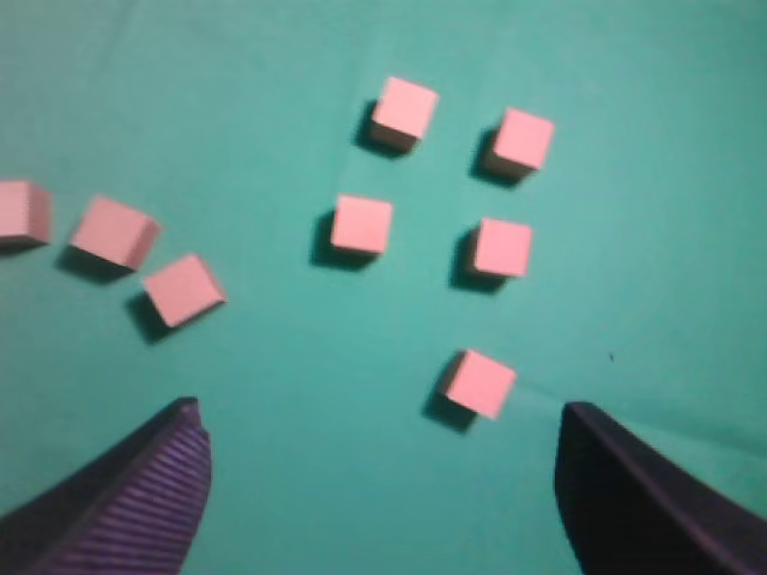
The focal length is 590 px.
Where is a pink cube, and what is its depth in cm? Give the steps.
Location: (185, 290)
Endpoints: (156, 306), (212, 274)
Span in pixels = sqrt((212 - 156)^2 + (306 - 274)^2) = 64 px
True span ≈ 3.3 cm
Depth = focal length * true span / span in pixels = 590 * 3.3 / 64 = 30.4 cm
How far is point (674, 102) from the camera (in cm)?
41.0
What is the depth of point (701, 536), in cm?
7.4
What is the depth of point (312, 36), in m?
0.37
